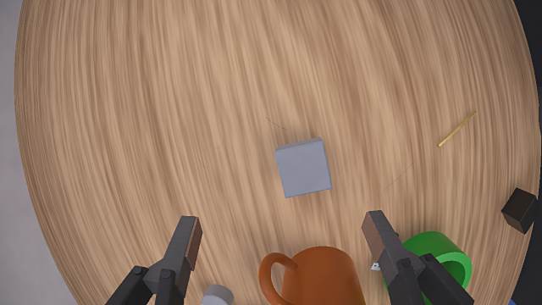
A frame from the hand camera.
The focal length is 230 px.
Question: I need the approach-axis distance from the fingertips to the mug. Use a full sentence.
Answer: To be level with the mug, the gripper must still advance 0.4 inches.

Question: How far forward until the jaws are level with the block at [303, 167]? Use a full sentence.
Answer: In the gripper's forward direction, the gap from the tips to the block at [303, 167] measures 2.3 inches.

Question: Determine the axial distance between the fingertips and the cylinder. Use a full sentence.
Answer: The gripper's remaining advance to be level with the cylinder is 1.2 inches.

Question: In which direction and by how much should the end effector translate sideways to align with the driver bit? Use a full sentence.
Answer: Taken left-right from the claw, the driver bit is located 7.3 inches right.

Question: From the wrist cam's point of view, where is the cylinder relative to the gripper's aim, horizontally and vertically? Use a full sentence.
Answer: Aiming the tool tip at the cylinder without moving forward requires 2.7 inches left and 6.3 inches down.

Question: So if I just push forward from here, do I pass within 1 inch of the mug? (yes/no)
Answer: no

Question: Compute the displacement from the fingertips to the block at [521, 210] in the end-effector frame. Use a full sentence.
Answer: I can touch the block at [521, 210] with my fingertips by moving 11.4 inches right, 1.5 inches down and 0.1 inches forward.

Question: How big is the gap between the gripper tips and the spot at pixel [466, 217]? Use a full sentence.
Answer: The Euclidean distance from the gripper fingertips to the spot at pixel [466, 217] is 9.2 inches.

